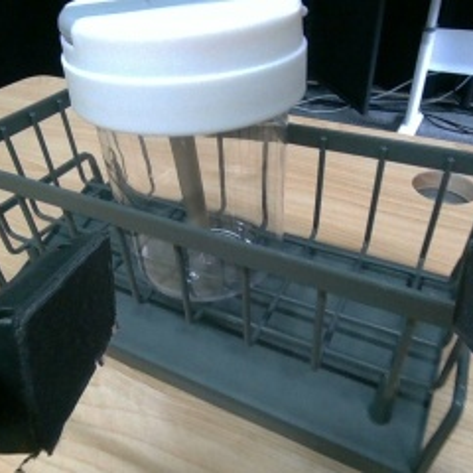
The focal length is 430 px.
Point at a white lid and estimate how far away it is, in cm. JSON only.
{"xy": [182, 69], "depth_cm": 11.8}
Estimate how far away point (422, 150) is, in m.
0.179
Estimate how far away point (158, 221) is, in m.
0.149
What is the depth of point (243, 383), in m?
0.195
